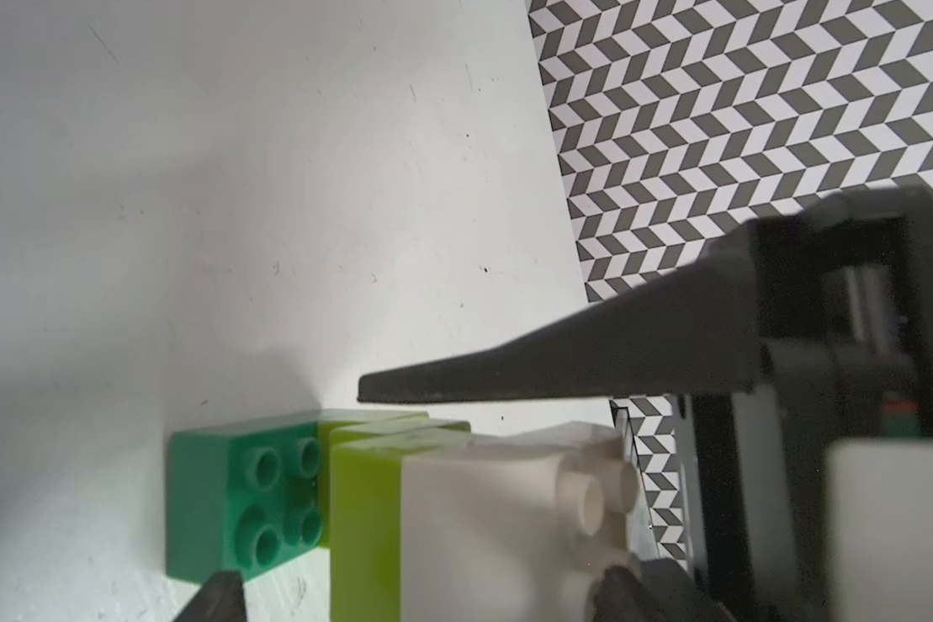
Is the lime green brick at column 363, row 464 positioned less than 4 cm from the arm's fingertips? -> Yep
